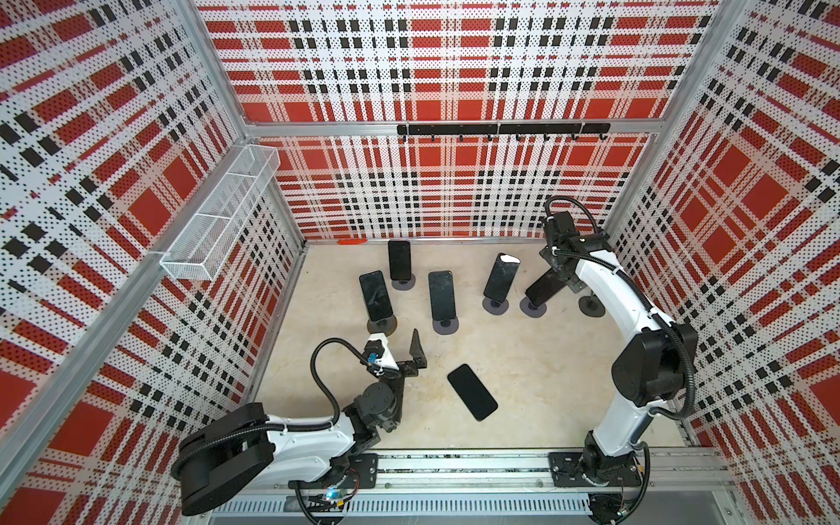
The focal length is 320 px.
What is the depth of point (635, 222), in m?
1.089
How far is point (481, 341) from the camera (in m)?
0.973
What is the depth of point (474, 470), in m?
0.759
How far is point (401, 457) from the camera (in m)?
0.780
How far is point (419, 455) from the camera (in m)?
0.778
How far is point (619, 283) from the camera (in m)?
0.543
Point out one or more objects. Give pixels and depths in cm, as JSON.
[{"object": "black phone with pink edge", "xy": [503, 273], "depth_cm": 97.0}, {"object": "black phone at back", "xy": [400, 252], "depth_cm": 101.1}, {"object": "grey stand of blue phone", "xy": [528, 309], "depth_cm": 103.4}, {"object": "grey stand at back", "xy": [402, 284], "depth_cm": 110.5}, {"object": "black phone on wooden stand", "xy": [374, 287], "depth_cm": 91.8}, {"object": "black phone in centre", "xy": [442, 298], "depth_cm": 93.8}]
